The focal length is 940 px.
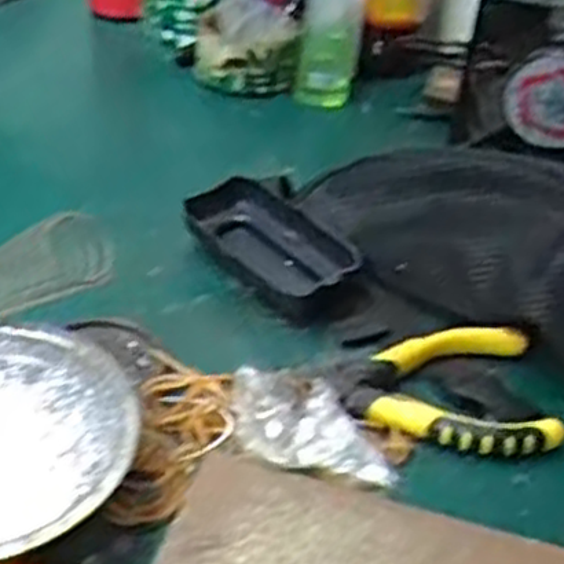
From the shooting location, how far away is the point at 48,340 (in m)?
0.406

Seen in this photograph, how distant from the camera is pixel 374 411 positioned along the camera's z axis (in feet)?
1.426

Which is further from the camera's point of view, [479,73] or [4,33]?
[4,33]

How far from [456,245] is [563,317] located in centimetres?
6.7

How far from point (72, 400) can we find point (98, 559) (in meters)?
0.074

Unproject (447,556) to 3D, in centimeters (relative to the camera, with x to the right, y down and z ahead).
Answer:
(6.5, 10.8, 37.5)

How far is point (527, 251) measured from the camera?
472mm

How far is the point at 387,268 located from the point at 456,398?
0.088m

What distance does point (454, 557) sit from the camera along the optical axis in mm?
375

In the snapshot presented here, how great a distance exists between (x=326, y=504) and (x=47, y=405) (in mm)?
131

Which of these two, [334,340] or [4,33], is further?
[4,33]

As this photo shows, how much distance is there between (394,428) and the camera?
17.05 inches

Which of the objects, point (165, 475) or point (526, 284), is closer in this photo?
point (165, 475)

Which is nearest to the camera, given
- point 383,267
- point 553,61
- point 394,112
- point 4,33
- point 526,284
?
point 526,284

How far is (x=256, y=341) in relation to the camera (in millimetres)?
484

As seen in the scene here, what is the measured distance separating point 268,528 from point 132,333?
139mm

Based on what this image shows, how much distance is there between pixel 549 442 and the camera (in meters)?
0.427

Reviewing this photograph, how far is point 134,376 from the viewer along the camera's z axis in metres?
0.454

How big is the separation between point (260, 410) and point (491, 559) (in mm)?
108

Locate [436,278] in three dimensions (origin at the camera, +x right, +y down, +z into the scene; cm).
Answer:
(8.0, -0.2, 49.3)

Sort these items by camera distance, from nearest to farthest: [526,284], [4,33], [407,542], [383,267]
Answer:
[407,542] → [526,284] → [383,267] → [4,33]

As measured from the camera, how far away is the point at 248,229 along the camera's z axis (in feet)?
1.819

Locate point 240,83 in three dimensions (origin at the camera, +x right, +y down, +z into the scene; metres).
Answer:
(-0.031, -0.148, 0.699)
